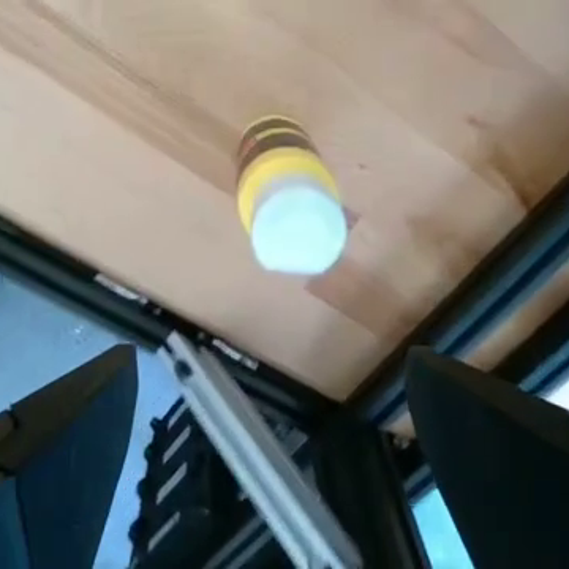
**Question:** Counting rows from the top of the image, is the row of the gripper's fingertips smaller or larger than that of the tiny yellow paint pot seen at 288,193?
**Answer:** larger

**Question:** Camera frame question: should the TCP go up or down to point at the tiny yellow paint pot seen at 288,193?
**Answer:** up

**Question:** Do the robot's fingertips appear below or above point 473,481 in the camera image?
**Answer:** above

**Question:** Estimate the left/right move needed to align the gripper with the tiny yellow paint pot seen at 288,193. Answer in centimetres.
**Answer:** right by 0.6

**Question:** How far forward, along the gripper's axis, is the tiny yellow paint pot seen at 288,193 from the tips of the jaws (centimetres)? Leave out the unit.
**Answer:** 4.4

